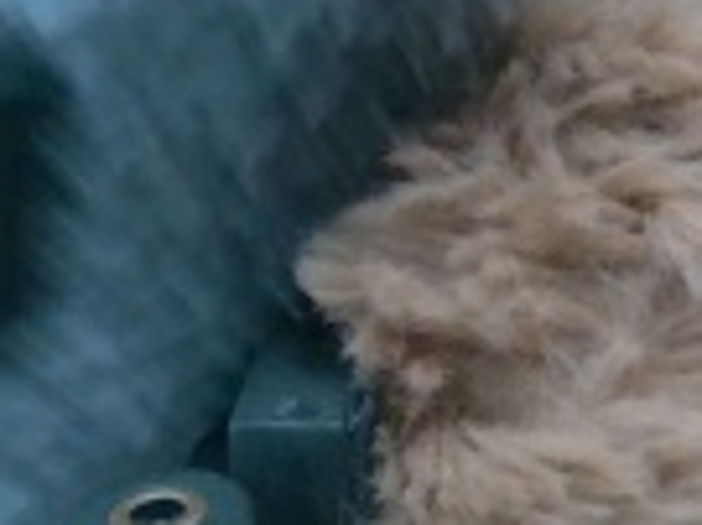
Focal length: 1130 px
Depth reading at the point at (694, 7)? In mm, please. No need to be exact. 89 millimeters
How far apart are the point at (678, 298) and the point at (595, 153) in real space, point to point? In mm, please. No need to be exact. 13 millimeters
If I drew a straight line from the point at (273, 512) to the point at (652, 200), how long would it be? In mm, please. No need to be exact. 34 millimeters
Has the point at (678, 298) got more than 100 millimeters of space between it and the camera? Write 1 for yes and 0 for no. 0
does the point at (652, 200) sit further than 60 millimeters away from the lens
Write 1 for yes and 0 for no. 1
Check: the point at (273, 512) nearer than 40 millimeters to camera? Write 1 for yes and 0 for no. 0
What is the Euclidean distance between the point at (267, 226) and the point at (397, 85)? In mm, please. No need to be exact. 16 millimeters
